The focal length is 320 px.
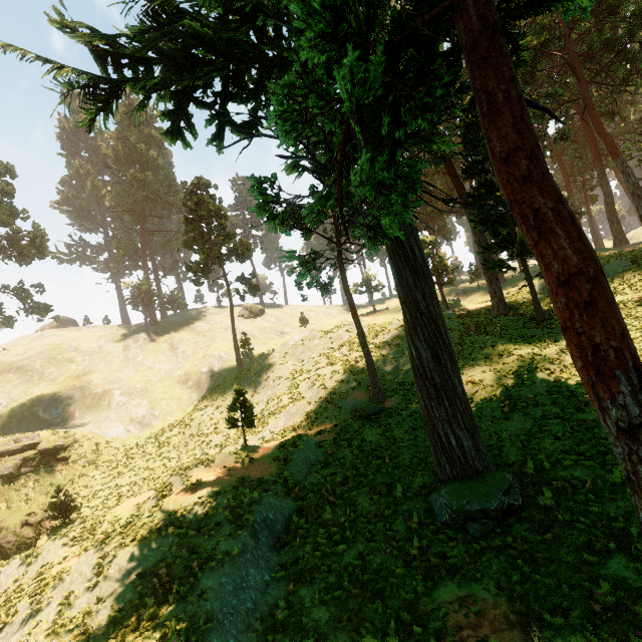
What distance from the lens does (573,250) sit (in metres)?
3.82

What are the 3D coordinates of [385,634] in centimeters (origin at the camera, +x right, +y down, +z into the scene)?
(168, 816, 835)

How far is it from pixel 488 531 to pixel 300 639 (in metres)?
6.34

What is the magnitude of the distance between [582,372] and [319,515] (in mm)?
11854

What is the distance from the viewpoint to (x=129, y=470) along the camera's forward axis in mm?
28672

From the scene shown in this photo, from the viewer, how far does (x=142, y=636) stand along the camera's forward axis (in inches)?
354

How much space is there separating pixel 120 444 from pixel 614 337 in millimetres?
39269

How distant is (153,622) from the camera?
9.37m

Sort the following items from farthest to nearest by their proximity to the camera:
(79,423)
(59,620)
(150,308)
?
(150,308), (79,423), (59,620)

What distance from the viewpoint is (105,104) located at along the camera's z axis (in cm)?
1249

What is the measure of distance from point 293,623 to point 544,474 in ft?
31.4

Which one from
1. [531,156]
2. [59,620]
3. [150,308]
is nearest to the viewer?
[531,156]

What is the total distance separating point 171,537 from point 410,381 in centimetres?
1679

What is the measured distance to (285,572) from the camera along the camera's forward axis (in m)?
10.8

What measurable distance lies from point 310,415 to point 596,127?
3100 cm

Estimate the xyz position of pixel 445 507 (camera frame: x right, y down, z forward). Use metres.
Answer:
(4.32, 6.44, 11.11)

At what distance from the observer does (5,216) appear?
32.7m

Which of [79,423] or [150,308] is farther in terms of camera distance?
[150,308]

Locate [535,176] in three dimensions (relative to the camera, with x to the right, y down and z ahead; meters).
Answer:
(2.74, -1.85, 4.10)

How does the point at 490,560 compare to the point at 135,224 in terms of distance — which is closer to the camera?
the point at 490,560

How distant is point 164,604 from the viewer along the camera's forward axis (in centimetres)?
998

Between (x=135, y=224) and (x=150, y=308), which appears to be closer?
(x=150, y=308)

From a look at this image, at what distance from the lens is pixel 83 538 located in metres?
15.2
